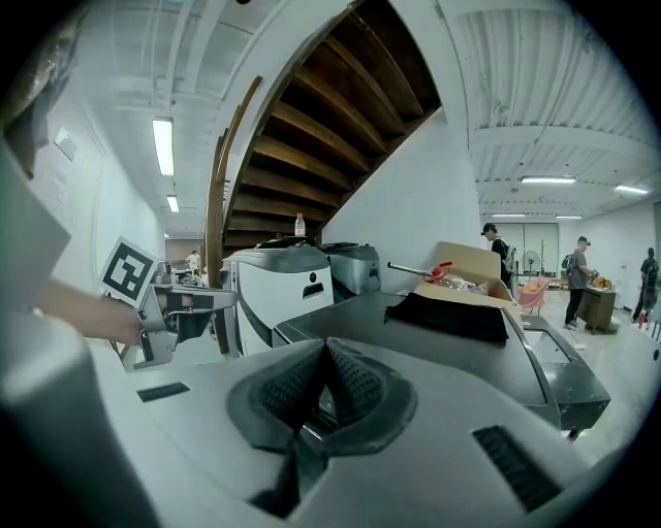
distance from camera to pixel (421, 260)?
approximately 137.0 cm
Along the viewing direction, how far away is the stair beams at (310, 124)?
approximately 92.0 cm
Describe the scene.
A gripper is in the foreground of a large white room, with a brown staircase rising overhead. Grey and white machines and a cardboard box stand nearby, and a hand and a patterned marker are at the left. Several people are in the background on the right, under ceiling lights.
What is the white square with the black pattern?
It is a printed fiducial marker tag.
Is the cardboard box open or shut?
Open
